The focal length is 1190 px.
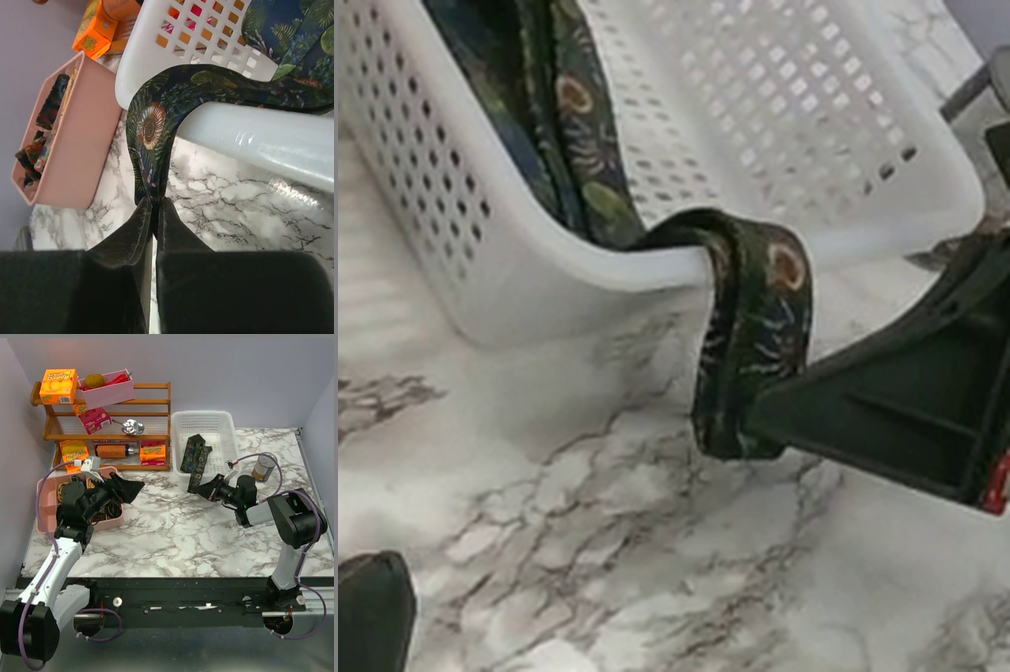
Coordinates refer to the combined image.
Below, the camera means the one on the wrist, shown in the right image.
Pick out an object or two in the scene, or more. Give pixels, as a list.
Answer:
- tie [746, 311]

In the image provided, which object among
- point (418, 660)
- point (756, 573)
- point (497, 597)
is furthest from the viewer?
point (756, 573)

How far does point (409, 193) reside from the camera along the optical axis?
457 mm

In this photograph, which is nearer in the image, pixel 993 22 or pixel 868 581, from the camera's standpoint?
pixel 868 581

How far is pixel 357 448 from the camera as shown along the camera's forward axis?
0.420m

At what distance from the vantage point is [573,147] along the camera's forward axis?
50.6cm

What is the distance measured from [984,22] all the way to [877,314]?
16.11 inches

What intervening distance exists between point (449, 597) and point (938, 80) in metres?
0.566

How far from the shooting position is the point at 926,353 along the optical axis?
41.5 cm

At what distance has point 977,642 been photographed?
1.745 ft

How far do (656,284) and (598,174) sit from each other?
12.8 centimetres

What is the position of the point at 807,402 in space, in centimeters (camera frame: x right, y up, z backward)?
(4.6, -2.3, -40.8)

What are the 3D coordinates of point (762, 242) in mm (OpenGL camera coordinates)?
(31, 32, -411)

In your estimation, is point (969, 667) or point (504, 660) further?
point (969, 667)

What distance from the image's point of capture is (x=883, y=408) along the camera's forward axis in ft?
1.350

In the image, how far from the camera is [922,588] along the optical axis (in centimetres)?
53.1

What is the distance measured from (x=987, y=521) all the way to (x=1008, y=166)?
0.677 feet

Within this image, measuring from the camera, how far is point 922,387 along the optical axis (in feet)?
1.362
